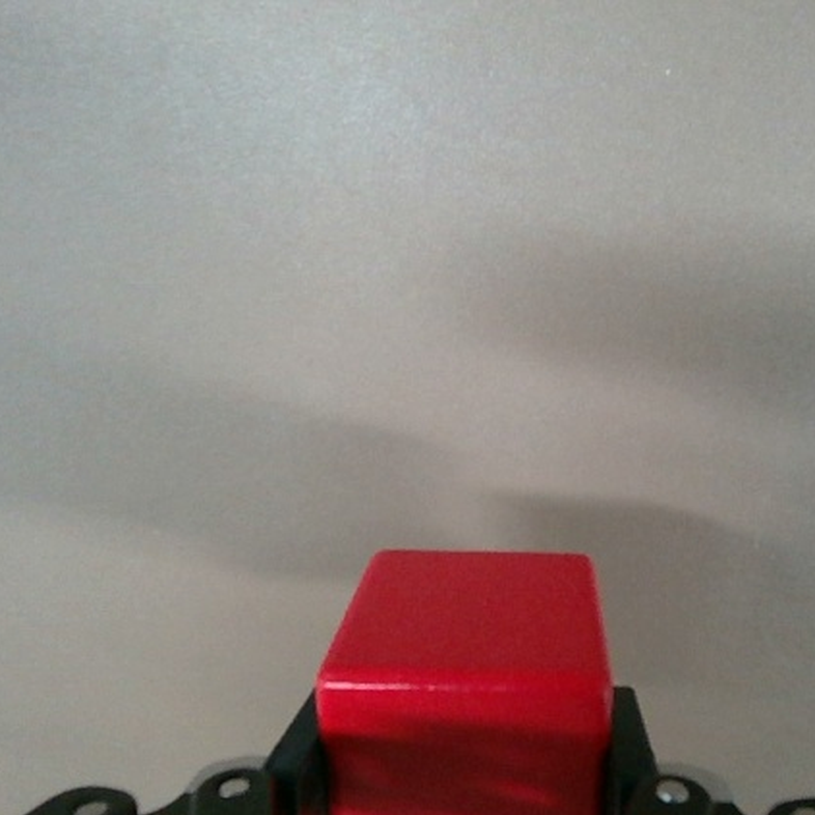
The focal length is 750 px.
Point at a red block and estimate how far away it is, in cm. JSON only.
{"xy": [464, 684], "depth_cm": 12.2}
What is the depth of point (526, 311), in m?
0.214
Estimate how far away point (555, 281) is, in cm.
21.1
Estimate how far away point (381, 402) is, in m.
0.227
